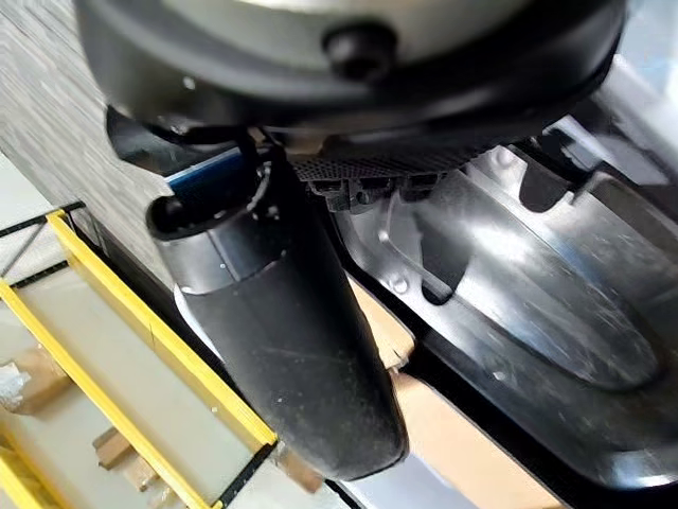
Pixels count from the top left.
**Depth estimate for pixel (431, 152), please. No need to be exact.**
around 0.06 metres

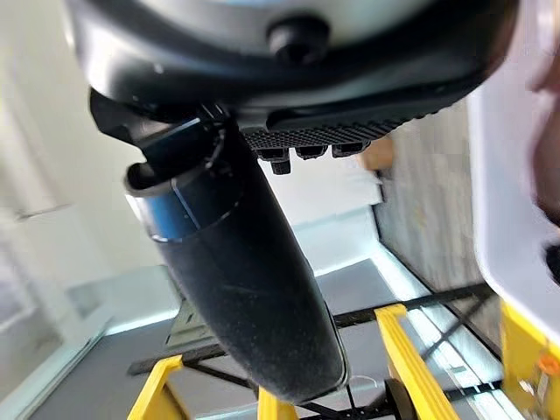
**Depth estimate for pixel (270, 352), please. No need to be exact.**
around 0.07 metres

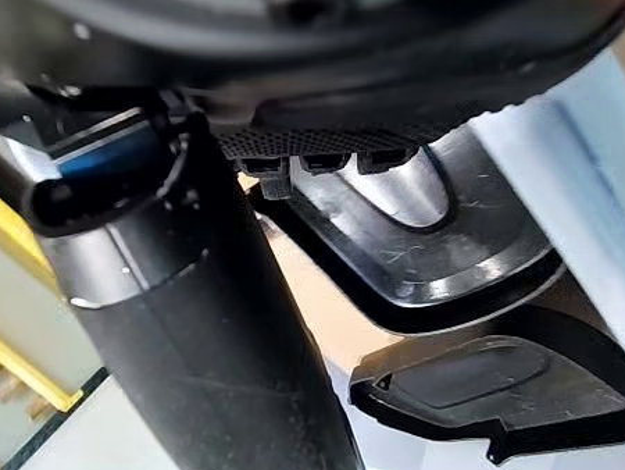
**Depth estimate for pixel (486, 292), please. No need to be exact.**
around 0.28 metres

